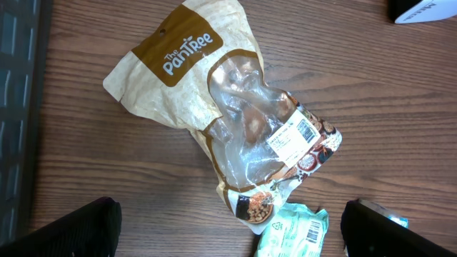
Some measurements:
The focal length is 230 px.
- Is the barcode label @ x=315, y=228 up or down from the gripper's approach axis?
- down
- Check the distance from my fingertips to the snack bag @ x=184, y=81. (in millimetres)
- 133 mm
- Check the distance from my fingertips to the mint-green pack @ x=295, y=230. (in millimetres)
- 198 mm
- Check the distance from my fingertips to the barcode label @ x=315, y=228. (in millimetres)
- 211 mm
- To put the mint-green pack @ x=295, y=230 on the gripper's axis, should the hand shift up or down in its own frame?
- down
